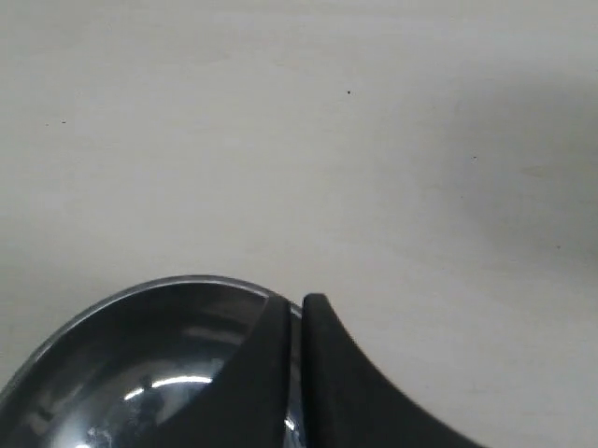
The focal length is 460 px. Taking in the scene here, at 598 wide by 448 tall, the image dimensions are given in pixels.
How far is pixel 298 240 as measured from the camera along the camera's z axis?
0.25 m

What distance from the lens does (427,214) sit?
0.800 feet

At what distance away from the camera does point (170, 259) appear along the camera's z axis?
26.1 centimetres

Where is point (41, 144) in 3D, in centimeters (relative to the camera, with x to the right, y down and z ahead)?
(-17.8, -4.2, 32.3)

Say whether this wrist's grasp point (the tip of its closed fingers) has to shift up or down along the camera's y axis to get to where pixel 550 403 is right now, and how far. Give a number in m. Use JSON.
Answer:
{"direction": "down", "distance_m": 0.051}

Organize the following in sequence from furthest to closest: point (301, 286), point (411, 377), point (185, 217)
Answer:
point (185, 217), point (301, 286), point (411, 377)

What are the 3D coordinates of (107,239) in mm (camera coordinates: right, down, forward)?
(-113, 21, 275)

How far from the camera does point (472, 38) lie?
29.4 centimetres

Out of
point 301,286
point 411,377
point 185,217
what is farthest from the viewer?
point 185,217

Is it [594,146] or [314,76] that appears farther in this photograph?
[314,76]

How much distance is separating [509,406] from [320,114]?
0.609 ft

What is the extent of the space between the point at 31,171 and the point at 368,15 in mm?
253

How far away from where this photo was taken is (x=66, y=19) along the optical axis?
0.39 metres

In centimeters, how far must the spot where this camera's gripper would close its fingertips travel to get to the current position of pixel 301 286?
11.9

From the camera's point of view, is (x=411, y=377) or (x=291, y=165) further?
(x=291, y=165)

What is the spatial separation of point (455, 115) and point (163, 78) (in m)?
0.20

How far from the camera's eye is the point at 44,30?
1.262ft

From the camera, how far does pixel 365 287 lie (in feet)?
0.76

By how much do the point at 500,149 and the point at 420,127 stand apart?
4.5 cm

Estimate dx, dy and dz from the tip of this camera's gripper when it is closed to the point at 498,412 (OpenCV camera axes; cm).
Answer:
(8.5, 5.6, 7.6)

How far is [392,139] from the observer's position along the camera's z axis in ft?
0.89

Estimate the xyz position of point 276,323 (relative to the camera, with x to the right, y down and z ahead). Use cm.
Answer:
(-0.5, 2.6, 9.9)

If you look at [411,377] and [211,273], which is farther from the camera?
[211,273]

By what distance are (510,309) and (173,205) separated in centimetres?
19.1

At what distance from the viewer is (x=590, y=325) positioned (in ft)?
0.67

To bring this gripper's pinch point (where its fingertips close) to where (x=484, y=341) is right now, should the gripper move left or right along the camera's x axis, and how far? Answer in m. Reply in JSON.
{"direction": "right", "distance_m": 0.085}

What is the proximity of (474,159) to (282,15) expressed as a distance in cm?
17.8
